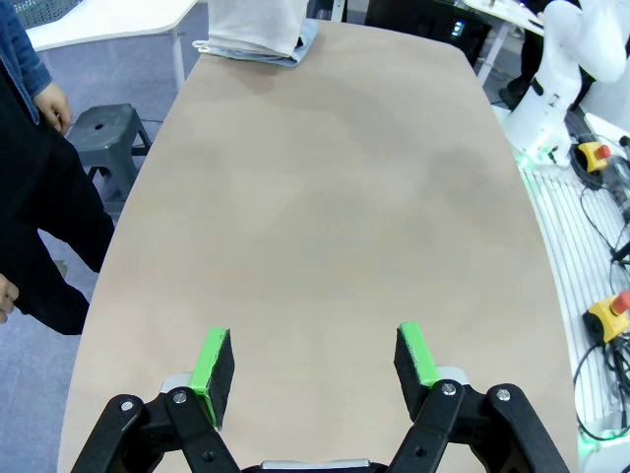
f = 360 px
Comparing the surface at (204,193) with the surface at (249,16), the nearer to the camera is the surface at (204,193).
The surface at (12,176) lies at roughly 46 cm from the camera.
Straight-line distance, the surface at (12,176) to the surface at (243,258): 47 cm.
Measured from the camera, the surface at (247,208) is 44 cm away.
